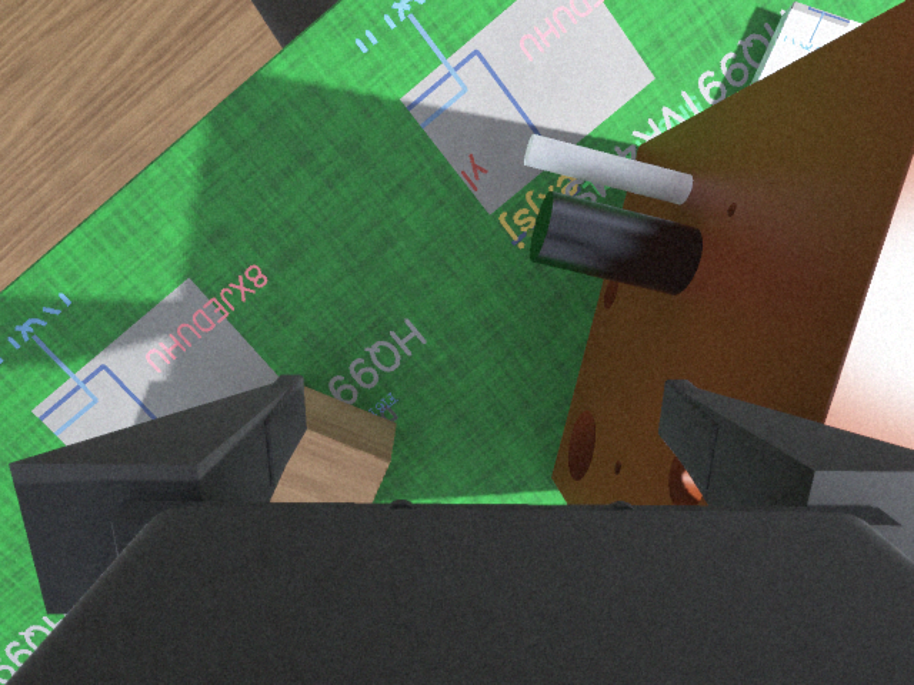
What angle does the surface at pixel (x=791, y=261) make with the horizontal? about 90 degrees
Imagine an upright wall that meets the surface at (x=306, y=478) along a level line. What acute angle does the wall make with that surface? about 90 degrees
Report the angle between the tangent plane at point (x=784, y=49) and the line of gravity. about 77 degrees
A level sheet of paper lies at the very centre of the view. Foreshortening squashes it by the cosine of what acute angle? about 9 degrees
